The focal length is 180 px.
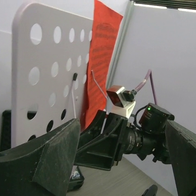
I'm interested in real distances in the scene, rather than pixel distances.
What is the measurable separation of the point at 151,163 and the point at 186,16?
0.851 m

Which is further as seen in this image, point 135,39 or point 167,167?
point 135,39

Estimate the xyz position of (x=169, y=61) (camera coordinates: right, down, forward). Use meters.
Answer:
(0.404, -0.207, 0.947)

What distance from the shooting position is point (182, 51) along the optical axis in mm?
895

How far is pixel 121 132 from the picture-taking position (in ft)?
1.050

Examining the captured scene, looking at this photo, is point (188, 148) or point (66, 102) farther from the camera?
point (66, 102)

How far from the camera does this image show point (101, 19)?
0.374 meters

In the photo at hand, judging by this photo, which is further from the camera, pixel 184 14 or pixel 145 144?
pixel 184 14

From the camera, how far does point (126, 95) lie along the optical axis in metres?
0.352

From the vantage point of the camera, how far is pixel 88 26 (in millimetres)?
329

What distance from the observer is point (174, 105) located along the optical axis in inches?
36.37

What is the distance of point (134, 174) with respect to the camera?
982mm

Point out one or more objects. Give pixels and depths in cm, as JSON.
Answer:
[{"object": "rack", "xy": [45, 81], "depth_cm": 24.4}]

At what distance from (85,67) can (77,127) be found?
242 millimetres

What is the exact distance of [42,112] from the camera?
25.4 centimetres

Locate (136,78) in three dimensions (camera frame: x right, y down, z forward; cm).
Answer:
(24.8, -12.6, 110.3)

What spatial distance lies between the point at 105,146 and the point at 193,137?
0.243 metres

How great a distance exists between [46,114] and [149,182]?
88.7 centimetres
